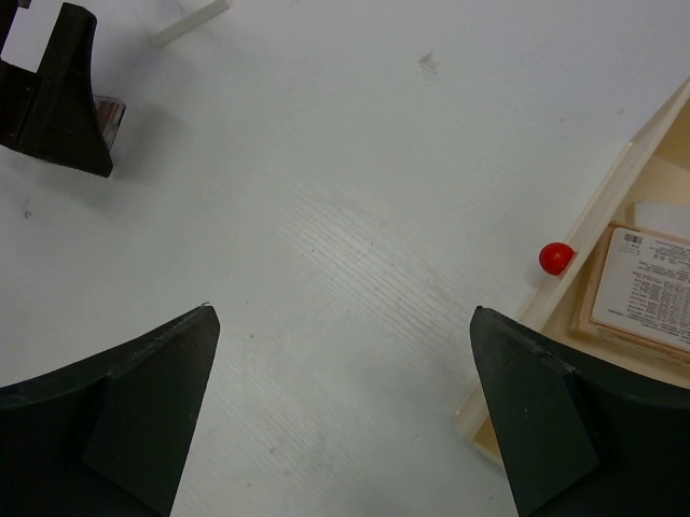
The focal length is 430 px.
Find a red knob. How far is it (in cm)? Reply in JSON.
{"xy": [557, 257], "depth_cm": 23.7}
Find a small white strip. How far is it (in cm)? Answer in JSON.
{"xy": [189, 22], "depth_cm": 36.9}
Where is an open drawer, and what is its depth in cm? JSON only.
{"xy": [604, 215], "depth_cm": 20.6}
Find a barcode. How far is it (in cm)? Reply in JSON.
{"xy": [633, 239], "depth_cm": 24.0}
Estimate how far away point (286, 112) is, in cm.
33.8
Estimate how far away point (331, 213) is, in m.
0.311
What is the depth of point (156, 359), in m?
0.103
